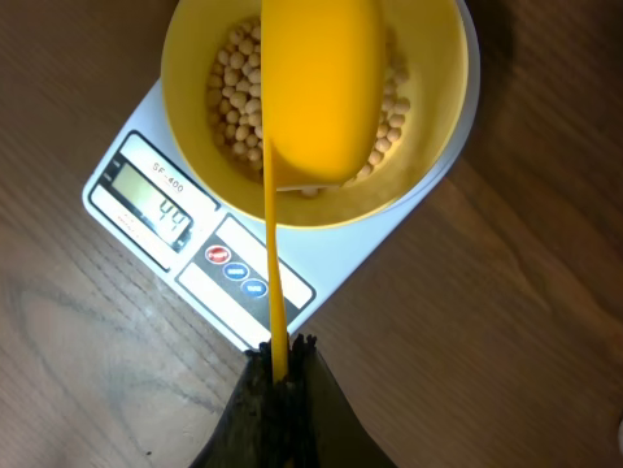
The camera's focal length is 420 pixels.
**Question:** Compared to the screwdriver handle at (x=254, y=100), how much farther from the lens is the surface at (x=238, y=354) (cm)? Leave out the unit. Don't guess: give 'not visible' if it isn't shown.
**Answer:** not visible

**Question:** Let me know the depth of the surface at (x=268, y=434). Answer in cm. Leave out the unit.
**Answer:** 6.1

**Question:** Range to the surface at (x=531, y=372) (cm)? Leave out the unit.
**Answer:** 25.9

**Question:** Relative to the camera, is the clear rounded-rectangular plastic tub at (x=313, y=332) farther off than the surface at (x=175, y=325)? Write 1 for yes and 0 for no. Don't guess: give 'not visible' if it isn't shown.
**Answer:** not visible

